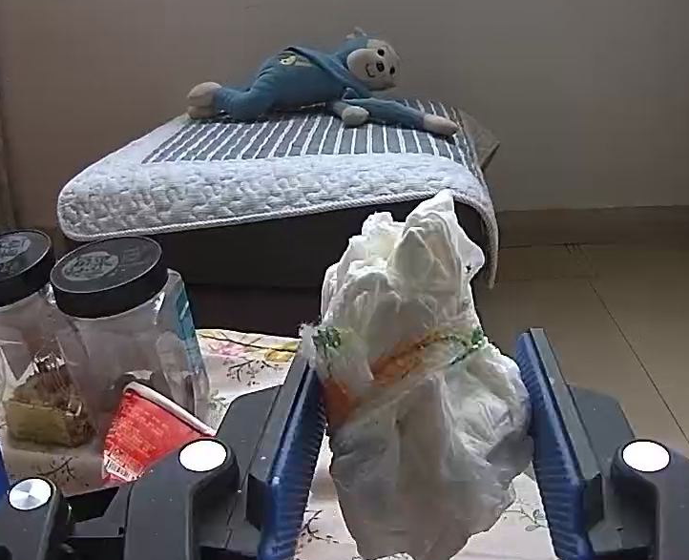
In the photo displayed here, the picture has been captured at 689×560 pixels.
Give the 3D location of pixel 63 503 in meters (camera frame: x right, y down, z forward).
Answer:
(-0.042, 0.034, 0.075)

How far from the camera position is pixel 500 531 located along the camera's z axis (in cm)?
36.3

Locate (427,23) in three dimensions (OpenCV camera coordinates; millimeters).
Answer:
(164, -531, 1135)

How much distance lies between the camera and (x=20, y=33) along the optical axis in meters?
1.187

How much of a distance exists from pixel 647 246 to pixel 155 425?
1.239m

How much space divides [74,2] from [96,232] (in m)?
0.779

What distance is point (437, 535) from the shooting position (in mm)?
102

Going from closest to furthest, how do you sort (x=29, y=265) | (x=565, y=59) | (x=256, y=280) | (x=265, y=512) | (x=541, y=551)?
(x=265, y=512) → (x=541, y=551) → (x=29, y=265) → (x=256, y=280) → (x=565, y=59)

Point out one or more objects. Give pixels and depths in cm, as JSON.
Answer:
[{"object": "crumpled white plastic bag", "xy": [426, 400], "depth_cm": 9.2}, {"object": "plush toy", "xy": [321, 85], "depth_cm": 93.4}, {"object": "red packet", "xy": [144, 428], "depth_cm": 38.0}]

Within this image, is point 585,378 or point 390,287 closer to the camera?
point 390,287

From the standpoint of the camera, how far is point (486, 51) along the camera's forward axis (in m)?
1.153

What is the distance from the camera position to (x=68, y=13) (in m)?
1.163

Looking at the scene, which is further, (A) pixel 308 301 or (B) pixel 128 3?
(B) pixel 128 3

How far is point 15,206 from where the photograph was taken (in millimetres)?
1391

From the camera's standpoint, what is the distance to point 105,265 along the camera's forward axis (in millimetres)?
416

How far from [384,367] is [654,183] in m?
1.392

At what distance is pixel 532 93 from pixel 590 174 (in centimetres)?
24.0

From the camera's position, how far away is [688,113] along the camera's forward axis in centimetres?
116.9
